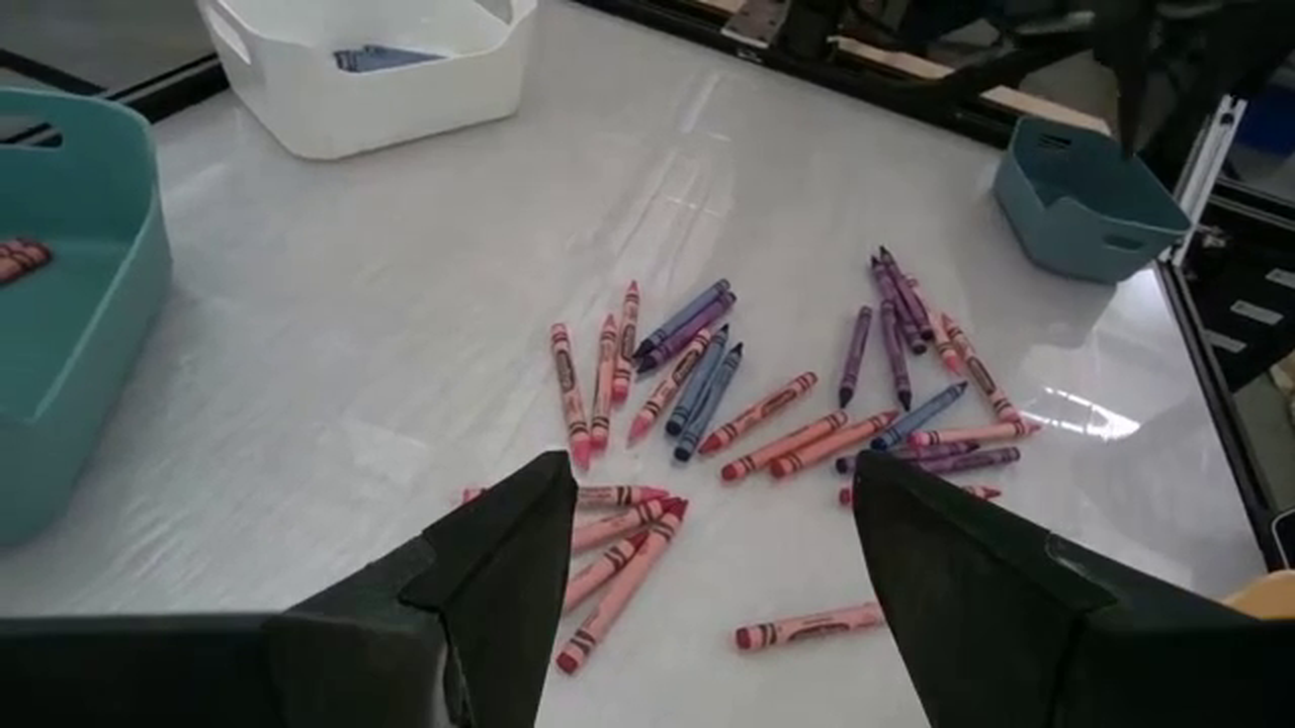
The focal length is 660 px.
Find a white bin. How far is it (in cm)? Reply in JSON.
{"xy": [334, 112], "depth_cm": 43.0}
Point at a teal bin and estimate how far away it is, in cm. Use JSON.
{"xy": [77, 185], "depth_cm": 33.4}
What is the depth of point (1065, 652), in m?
0.058
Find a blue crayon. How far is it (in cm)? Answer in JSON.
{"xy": [905, 425], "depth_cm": 38.3}
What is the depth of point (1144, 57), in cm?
39.5
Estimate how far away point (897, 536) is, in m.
0.089
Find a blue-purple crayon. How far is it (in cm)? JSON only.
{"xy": [721, 286], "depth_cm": 43.3}
